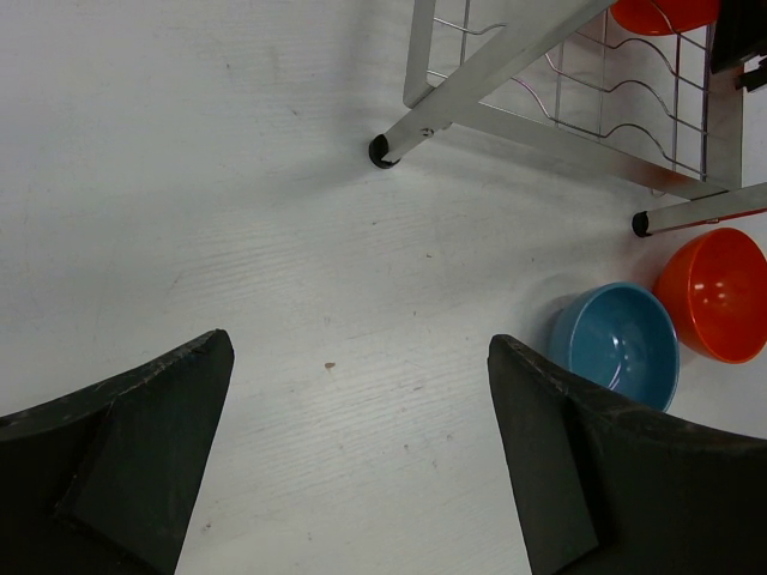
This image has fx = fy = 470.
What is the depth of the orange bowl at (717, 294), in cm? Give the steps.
Actual size ≈ 11.4 cm
Edges: (689, 241), (754, 356)
Apparent size = √((754 − 689)² + (356 − 241)²) = 132 px
Distance from the camera = focal length × actual size ÷ apparent size = 470 × 11.4 ÷ 132 = 40.6 cm
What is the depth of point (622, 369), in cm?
39.2
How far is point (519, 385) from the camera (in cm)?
11.7
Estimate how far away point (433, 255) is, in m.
0.340
